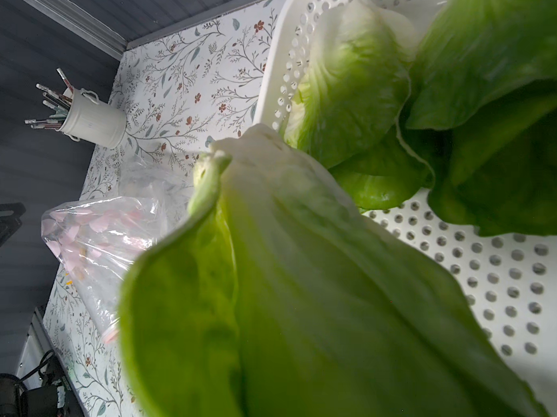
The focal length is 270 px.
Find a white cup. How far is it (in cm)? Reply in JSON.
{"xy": [94, 122], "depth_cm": 56.8}
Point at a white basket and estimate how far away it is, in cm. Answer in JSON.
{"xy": [553, 292], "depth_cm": 16.9}
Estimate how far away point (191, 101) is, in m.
0.48
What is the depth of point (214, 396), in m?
0.06
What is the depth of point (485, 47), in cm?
11.9
